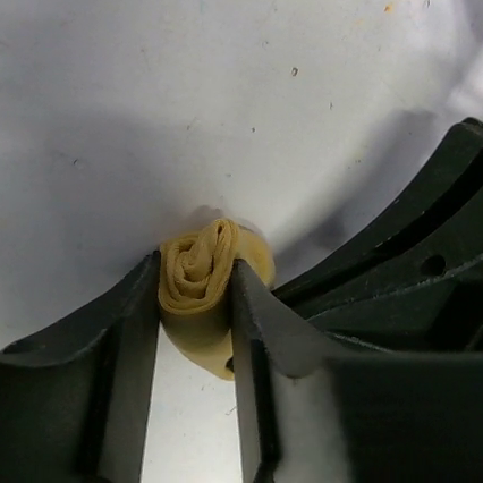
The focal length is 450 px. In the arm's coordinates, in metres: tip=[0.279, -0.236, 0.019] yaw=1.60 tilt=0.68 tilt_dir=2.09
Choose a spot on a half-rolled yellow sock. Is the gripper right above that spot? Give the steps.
Half-rolled yellow sock: pixel (196, 267)
Where the gripper would land: (196, 266)
Gap right in the picture ≈ -0.004 m
Gap up in the picture ≈ 0.006 m
Picture right, in the arm's axes = (cos(yaw), sin(yaw)) = (cos(1.60), sin(1.60)) = (-0.029, 1.000)
Picture up, in the arm's axes = (-sin(yaw), cos(yaw)) = (-1.000, -0.029)
Move = gap right * picture right + gap up * picture up = -0.004 * (-0.029, 1.000) + 0.006 * (-1.000, -0.029) = (-0.006, -0.004) m
Goal = tip + move = (0.279, -0.236) + (-0.006, -0.004) = (0.273, -0.240) m
Distance to move = sqrt((-0.006)^2 + (-0.004)^2) = 0.007 m
Lined up (within 0.02 m)? 0.007 < 0.02, so yes
